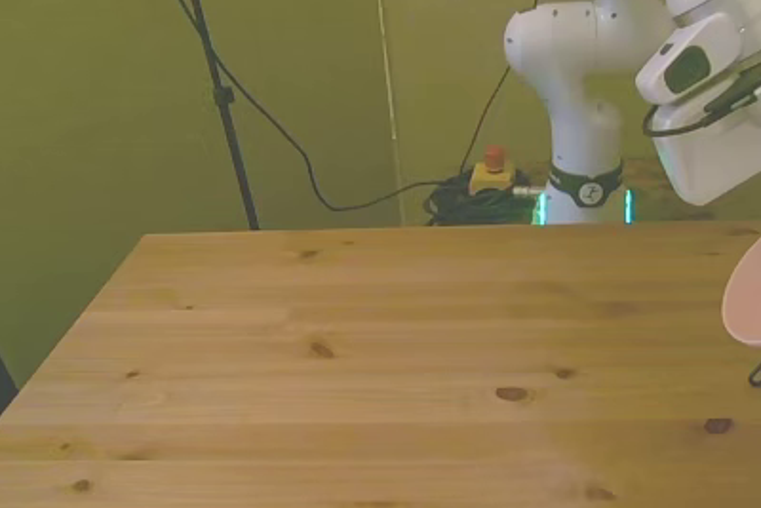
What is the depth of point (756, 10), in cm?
48.0
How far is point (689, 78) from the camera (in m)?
0.506
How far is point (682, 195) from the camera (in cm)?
54.5
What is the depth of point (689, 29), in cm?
50.9
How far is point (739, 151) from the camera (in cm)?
53.4
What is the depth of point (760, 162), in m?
0.536
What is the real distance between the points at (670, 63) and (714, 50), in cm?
2.9
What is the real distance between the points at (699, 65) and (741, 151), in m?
0.072
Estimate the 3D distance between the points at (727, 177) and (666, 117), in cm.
6.5
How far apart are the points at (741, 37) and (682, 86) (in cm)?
4.7
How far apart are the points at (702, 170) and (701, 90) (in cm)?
5.7
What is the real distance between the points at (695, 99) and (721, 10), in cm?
5.9
